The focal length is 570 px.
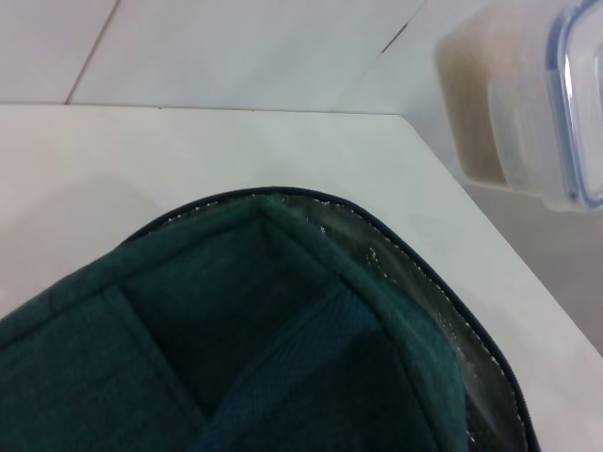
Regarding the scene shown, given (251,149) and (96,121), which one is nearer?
(96,121)

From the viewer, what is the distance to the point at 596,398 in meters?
0.75

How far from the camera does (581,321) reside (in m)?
1.23

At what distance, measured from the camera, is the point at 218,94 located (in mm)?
580

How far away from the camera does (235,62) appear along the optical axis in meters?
0.55

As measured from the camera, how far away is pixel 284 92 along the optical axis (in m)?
0.65

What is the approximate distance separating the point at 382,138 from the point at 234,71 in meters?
0.33

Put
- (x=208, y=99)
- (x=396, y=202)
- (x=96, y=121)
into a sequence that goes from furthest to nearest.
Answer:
(x=396, y=202) > (x=208, y=99) > (x=96, y=121)

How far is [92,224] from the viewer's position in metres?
0.41

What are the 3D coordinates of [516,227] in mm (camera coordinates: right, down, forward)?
(486, -2, 1269)

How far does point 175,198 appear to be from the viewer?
485 mm

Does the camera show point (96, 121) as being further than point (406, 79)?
No

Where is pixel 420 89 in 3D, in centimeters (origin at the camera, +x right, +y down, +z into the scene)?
(19.1, -21.2, 87.9)

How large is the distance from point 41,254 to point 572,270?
1147 millimetres

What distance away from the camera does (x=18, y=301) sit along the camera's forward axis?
0.34 m

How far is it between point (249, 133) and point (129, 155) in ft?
0.56

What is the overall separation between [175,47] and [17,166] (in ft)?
0.54
